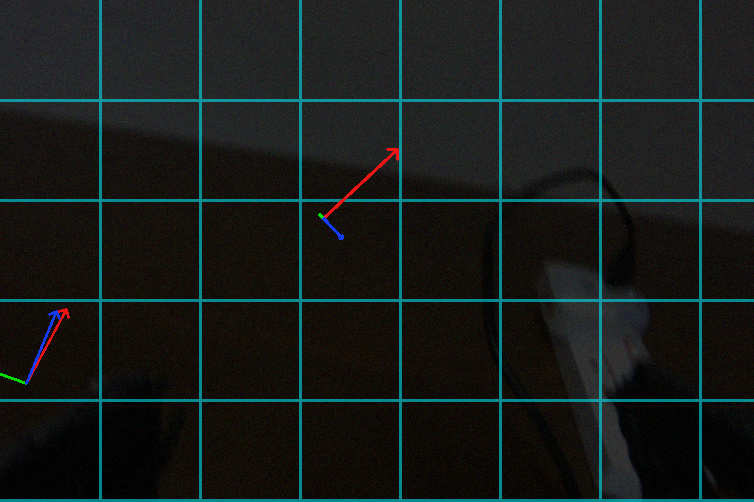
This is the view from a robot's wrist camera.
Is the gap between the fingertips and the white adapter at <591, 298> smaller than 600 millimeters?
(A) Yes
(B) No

A

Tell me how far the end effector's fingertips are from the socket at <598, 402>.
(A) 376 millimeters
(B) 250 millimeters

B

